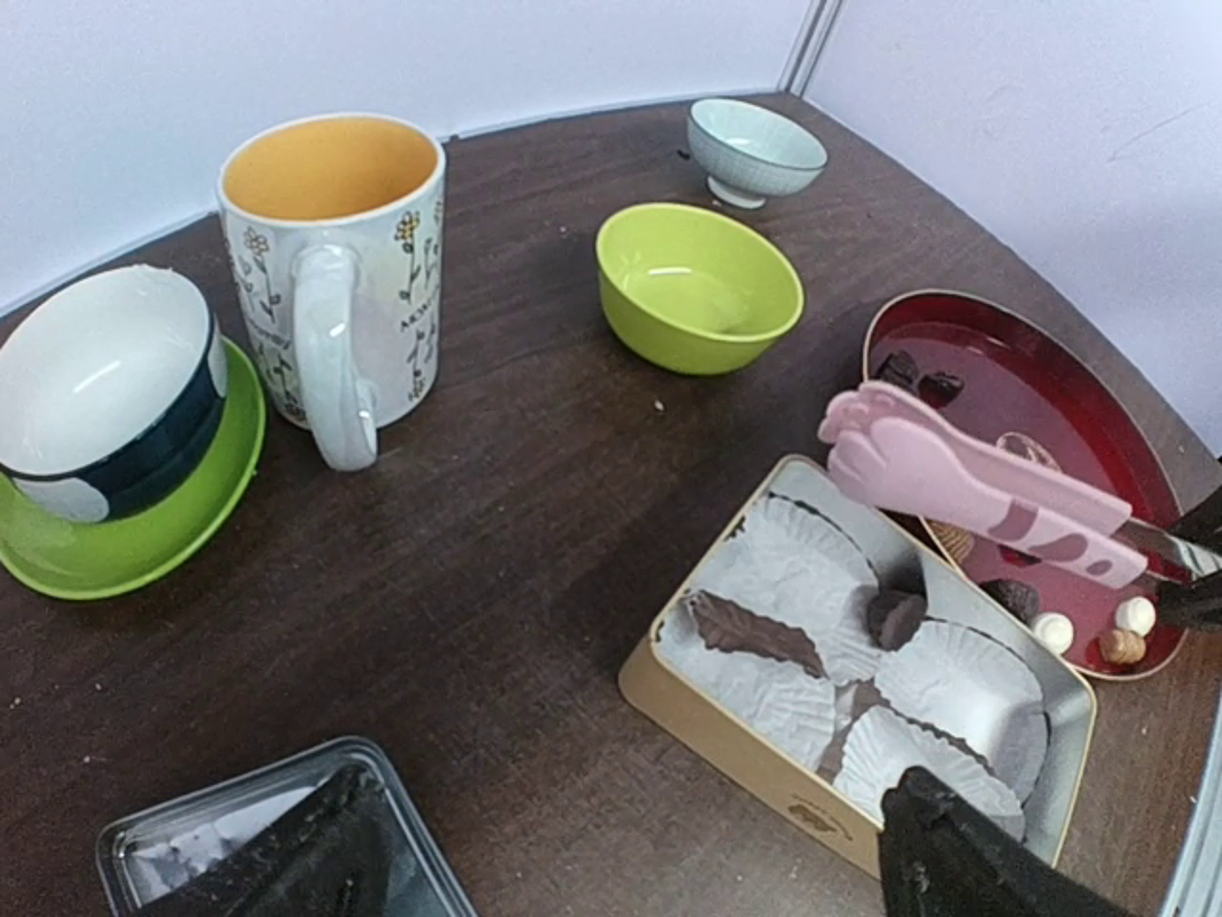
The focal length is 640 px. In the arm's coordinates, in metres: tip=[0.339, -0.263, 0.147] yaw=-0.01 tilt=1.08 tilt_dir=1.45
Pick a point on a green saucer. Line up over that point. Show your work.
Green saucer: at (136, 554)
Going straight down, the gripper lands at: (551, 853)
Error right in the image ≈ -0.185 m
Error up in the image ≈ 0.087 m
Image right, in the arm's axes = (cos(yaw), sin(yaw)) = (cos(-0.01), sin(-0.01)) = (1.000, -0.010)
Image up, in the arm's axes = (-sin(yaw), cos(yaw)) = (0.010, 1.000)
Move = error right * image right + error up * image up = -0.185 * (1.000, -0.010) + 0.087 * (0.010, 1.000) = (-0.184, 0.089) m
New position = tip + move = (0.339, -0.263) + (-0.184, 0.089) = (0.155, -0.174) m
Length of the move = sqrt((-0.184)^2 + 0.089^2) = 0.204 m
Lined up already (within 0.02 m)? 0.204 >= 0.02, so no
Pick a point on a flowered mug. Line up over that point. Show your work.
Flowered mug: at (344, 249)
Going straight down, the gripper lands at: (551, 853)
Error right in the image ≈ -0.094 m
Error up in the image ≈ 0.160 m
Image right, in the arm's axes = (cos(yaw), sin(yaw)) = (cos(-0.01), sin(-0.01)) = (1.000, -0.010)
Image up, in the arm's axes = (-sin(yaw), cos(yaw)) = (0.010, 1.000)
Move = error right * image right + error up * image up = -0.094 * (1.000, -0.010) + 0.160 * (0.010, 1.000) = (-0.092, 0.161) m
New position = tip + move = (0.339, -0.263) + (-0.092, 0.161) = (0.247, -0.102) m
Length of the move = sqrt((-0.092)^2 + 0.161^2) = 0.185 m
Lined up already (within 0.02 m)? 0.185 >= 0.02, so no
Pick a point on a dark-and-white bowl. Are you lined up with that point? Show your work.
Dark-and-white bowl: at (96, 392)
Going straight down, the gripper lands at: (551, 853)
Error right in the image ≈ -0.229 m
Error up in the image ≈ 0.149 m
Image right, in the arm's axes = (cos(yaw), sin(yaw)) = (cos(-0.01), sin(-0.01)) = (1.000, -0.010)
Image up, in the arm's axes = (-sin(yaw), cos(yaw)) = (0.010, 1.000)
Move = error right * image right + error up * image up = -0.229 * (1.000, -0.010) + 0.149 * (0.010, 1.000) = (-0.228, 0.151) m
New position = tip + move = (0.339, -0.263) + (-0.228, 0.151) = (0.111, -0.112) m
Length of the move = sqrt((-0.228)^2 + 0.151^2) = 0.273 m
Lined up (within 0.02 m)? 0.273 >= 0.02, so no
